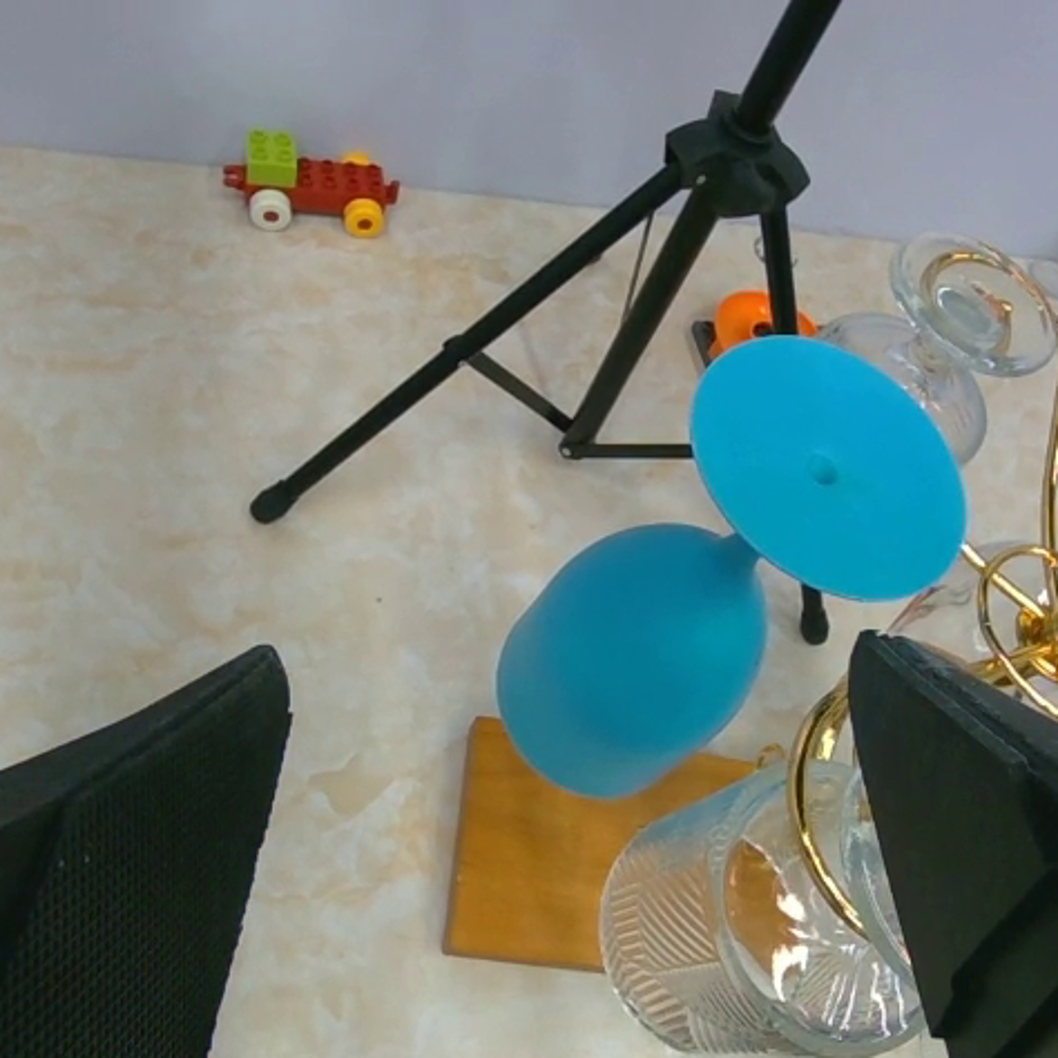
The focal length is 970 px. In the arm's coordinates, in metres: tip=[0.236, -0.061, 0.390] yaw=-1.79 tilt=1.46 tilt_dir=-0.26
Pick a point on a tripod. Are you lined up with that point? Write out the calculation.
Tripod: pixel (733, 161)
Spot straight below the gripper: (341, 1004)
Error right in the picture ≈ 0.101 m
Error up in the picture ≈ 0.302 m
Picture right, in the arm's axes = (cos(yaw), sin(yaw)) = (cos(-1.79), sin(-1.79)) = (-0.217, -0.976)
Picture up, in the arm's axes = (-sin(yaw), cos(yaw)) = (0.976, -0.217)
Move = error right × picture right + error up × picture up = 0.101 × (-0.217, -0.976) + 0.302 × (0.976, -0.217) = (0.273, -0.164) m
Goal = tip + move = (0.236, -0.061) + (0.273, -0.164) = (0.509, -0.225) m
Distance to move = √(0.273² + (-0.164)²) = 0.318 m
Lined up (within 0.02 m)? 0.318 ≥ 0.02, so no
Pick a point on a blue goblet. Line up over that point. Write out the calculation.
Blue goblet: pixel (824, 458)
Spot straight below the gripper: (341, 1004)
Error right in the picture ≈ 0.073 m
Error up in the picture ≈ 0.081 m
Picture right, in the arm's axes = (cos(yaw), sin(yaw)) = (cos(-1.79), sin(-1.79)) = (-0.217, -0.976)
Picture up, in the arm's axes = (-sin(yaw), cos(yaw)) = (0.976, -0.217)
Move = error right × picture right + error up × picture up = 0.073 × (-0.217, -0.976) + 0.081 × (0.976, -0.217) = (0.063, -0.089) m
Goal = tip + move = (0.236, -0.061) + (0.063, -0.089) = (0.299, -0.150) m
Distance to move = √(0.063² + (-0.089)²) = 0.109 m
Already lined up (within 0.02 m)? 0.109 ≥ 0.02, so no
